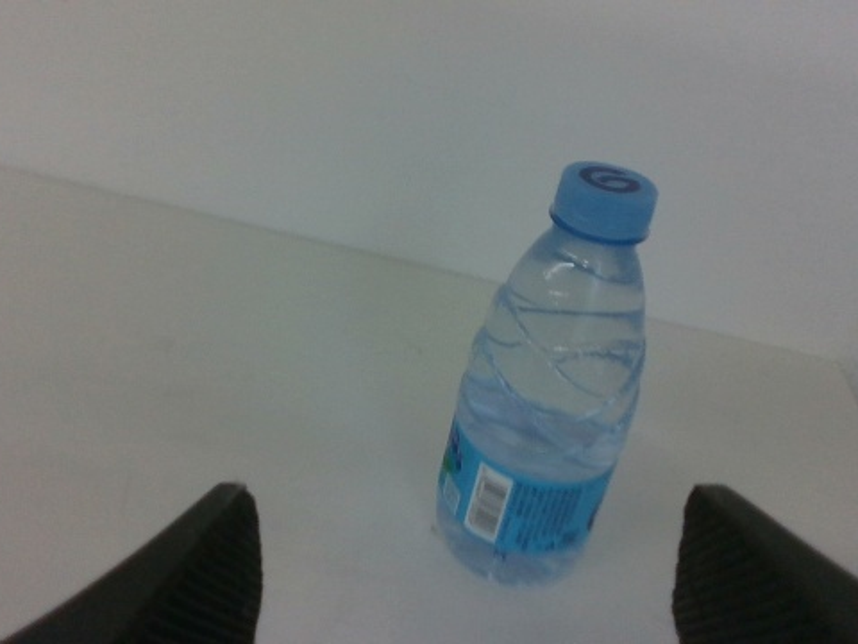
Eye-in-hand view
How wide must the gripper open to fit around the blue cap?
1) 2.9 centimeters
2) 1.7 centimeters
1)
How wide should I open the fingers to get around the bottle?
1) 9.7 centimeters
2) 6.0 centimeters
2)
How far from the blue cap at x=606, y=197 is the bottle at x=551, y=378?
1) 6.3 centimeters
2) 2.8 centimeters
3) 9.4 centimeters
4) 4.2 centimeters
1)
